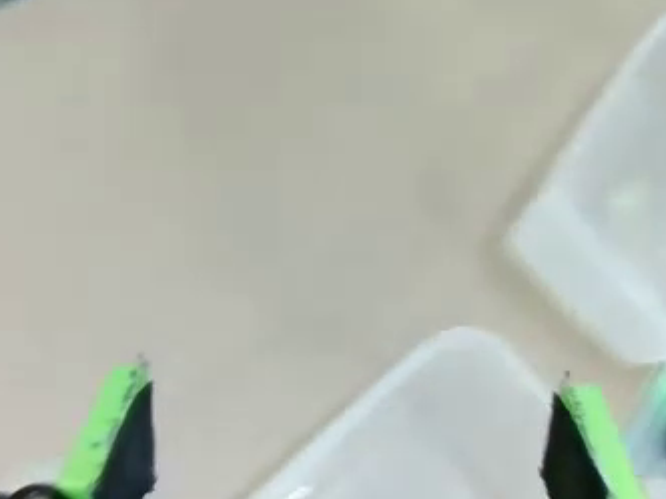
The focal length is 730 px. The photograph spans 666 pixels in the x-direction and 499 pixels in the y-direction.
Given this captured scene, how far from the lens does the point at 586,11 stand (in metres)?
0.753

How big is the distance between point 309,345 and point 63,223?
195 millimetres

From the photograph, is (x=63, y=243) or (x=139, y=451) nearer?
(x=139, y=451)

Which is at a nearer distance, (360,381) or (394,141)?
(360,381)

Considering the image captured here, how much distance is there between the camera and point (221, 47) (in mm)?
580

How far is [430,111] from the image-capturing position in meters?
0.624

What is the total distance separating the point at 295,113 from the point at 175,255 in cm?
15.9

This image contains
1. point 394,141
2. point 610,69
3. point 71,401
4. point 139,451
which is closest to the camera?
point 139,451

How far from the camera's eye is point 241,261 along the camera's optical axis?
1.702 feet

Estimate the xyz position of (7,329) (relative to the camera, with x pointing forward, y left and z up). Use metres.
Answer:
(0.447, 0.215, -0.055)

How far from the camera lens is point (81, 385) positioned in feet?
1.479

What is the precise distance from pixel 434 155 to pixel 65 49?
31.7cm

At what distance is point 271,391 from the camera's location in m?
0.492

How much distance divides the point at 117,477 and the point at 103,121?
0.455m

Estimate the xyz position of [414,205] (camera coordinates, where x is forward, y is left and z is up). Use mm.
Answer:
(583, -66, 35)

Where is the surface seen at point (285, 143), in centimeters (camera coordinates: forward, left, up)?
(56.6, 3.7, 8.3)

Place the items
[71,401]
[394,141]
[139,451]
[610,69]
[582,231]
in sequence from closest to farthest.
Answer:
[139,451], [71,401], [582,231], [394,141], [610,69]

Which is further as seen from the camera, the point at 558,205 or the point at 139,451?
the point at 558,205

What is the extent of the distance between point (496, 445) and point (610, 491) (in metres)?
0.451

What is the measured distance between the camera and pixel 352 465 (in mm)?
490

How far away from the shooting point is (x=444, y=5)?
679mm

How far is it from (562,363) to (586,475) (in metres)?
0.490

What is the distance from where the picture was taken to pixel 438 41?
0.658 metres
